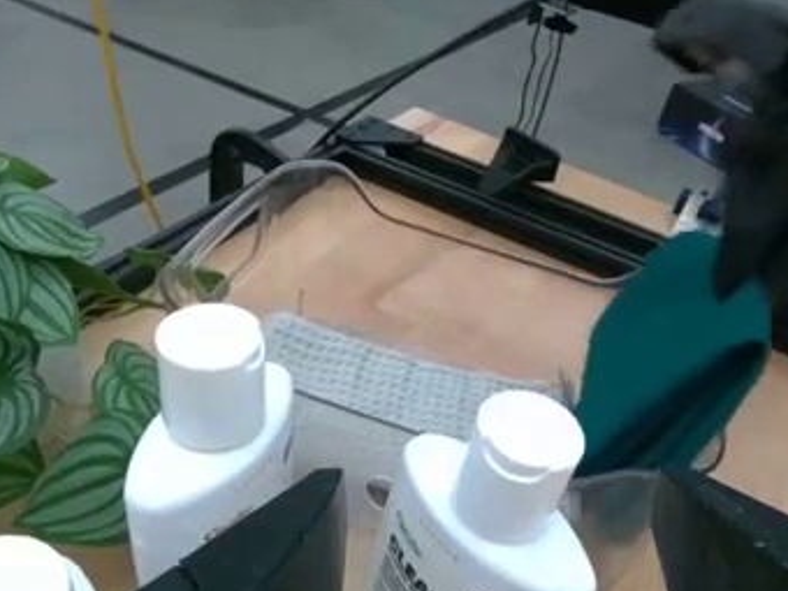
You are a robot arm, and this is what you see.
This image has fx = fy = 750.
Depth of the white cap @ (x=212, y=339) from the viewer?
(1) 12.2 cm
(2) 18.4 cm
(2) 18.4 cm
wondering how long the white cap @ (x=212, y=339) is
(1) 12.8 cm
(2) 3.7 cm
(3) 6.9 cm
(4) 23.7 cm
(2) 3.7 cm
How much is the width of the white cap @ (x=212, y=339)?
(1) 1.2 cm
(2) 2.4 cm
(2) 2.4 cm
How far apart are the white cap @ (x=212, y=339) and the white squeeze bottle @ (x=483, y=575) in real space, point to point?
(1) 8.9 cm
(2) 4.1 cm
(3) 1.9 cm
(1) 8.9 cm
